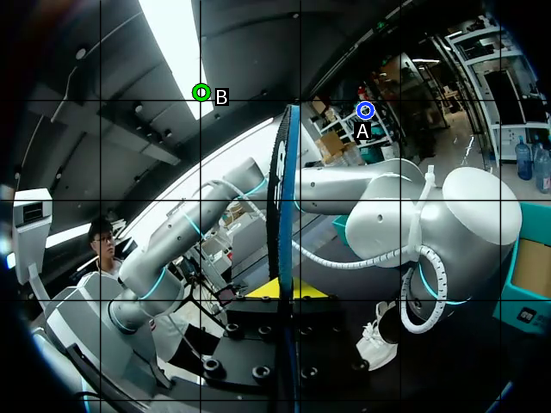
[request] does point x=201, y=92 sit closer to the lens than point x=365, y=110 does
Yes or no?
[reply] yes
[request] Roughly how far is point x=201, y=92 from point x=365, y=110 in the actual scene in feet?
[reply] 9.4 ft
